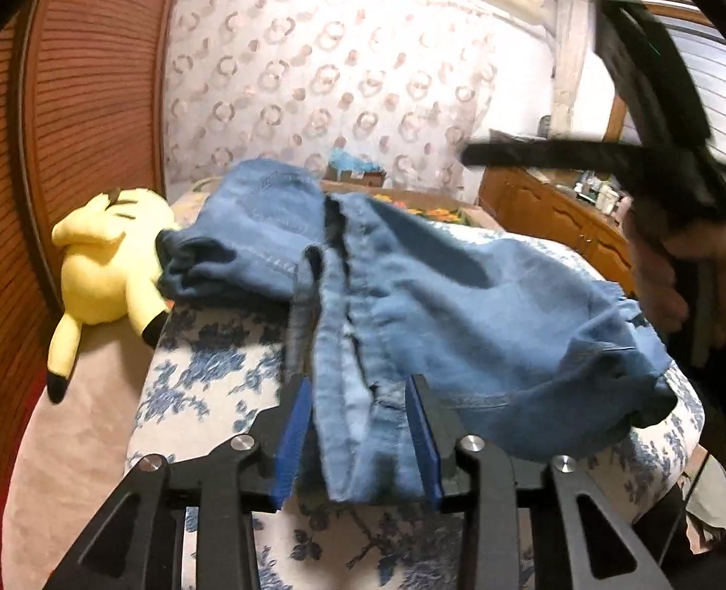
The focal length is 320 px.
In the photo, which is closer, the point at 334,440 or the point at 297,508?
the point at 334,440

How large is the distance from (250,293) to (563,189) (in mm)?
1893

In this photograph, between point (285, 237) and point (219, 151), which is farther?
point (219, 151)

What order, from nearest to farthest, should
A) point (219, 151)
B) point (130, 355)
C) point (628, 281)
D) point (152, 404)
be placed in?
point (152, 404)
point (130, 355)
point (628, 281)
point (219, 151)

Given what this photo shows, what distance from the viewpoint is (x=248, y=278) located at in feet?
0.67

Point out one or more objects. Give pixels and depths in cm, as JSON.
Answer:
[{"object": "yellow plush toy", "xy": [106, 266], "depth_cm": 37.2}, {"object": "blue-flowered cover", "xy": [202, 372], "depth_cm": 19.4}, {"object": "wooden cabinet", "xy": [544, 209], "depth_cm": 156.1}]

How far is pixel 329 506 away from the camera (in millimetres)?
139

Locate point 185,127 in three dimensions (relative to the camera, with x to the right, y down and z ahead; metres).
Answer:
(-1.108, -1.072, 1.561)

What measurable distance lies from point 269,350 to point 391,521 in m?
0.14

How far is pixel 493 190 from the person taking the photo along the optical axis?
2022 millimetres

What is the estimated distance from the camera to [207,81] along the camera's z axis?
1429 mm

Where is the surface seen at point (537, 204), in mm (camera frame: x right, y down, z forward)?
(1032, -544, 1613)

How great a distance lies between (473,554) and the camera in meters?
0.04

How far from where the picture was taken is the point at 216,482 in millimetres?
58

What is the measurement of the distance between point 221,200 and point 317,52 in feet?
5.91

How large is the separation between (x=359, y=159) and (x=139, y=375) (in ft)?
6.12

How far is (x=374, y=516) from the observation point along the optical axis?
13.8 cm

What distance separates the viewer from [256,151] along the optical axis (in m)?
1.77
